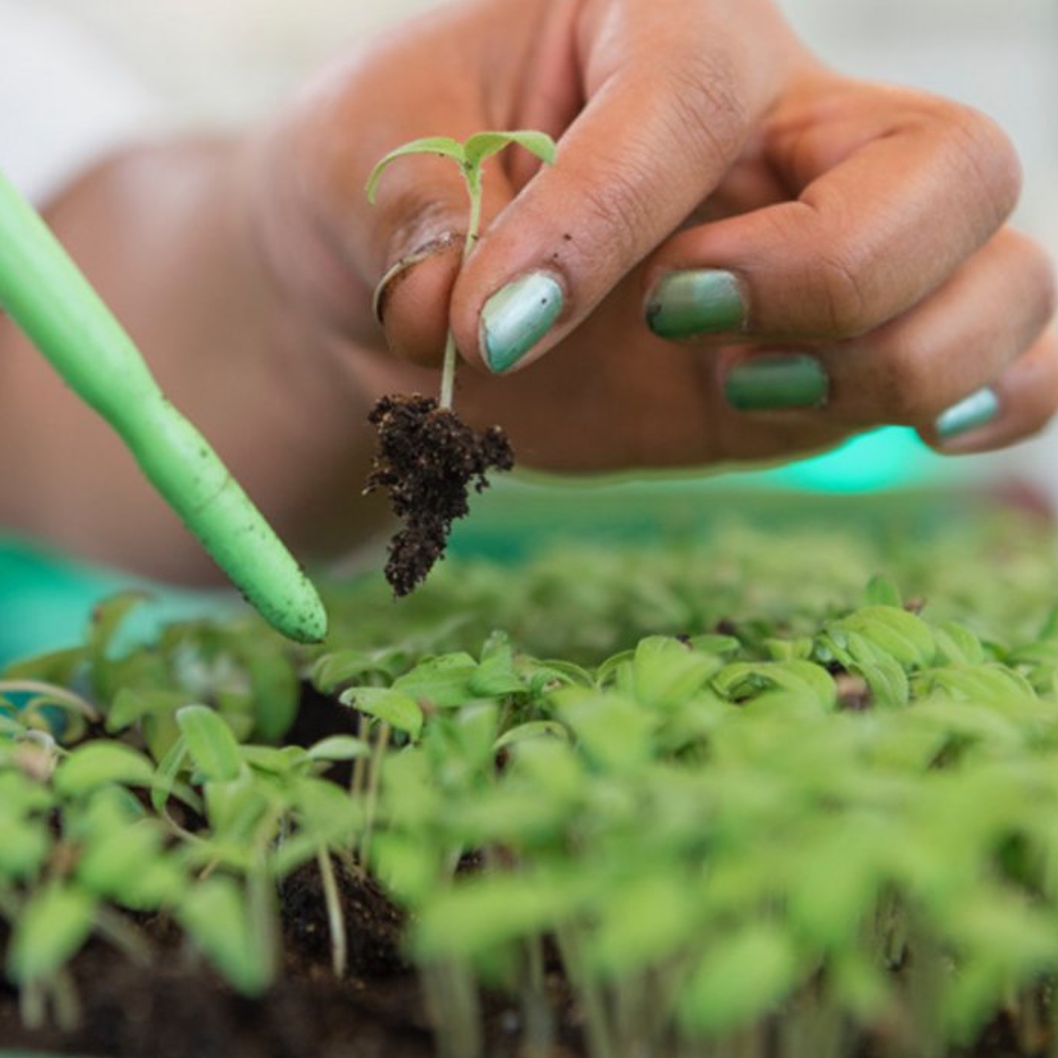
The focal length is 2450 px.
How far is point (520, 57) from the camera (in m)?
0.45
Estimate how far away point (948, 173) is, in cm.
41.5
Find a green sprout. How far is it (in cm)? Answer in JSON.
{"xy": [474, 186], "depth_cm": 38.6}
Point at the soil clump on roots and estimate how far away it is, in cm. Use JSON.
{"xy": [427, 477], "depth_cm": 38.3}
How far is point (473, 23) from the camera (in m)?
0.46
